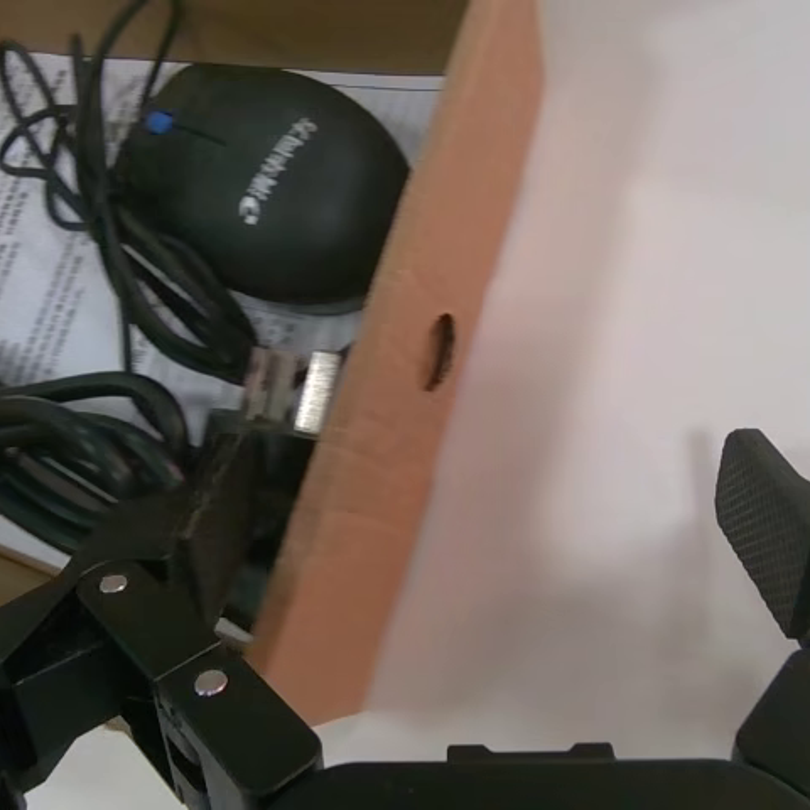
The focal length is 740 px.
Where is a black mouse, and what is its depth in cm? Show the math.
Location: (260, 167)
Edges: (222, 280), (295, 75)
Size in pixels = √((295 − 222)² + (280 − 75)²) = 218 px
True size ≈ 5.8 cm
Depth = focal length × true size ÷ size in pixels = 740 × 5.8 ÷ 218 = 19.7 cm
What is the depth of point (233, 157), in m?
0.189
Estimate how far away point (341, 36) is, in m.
0.211
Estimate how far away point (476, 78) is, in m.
0.157
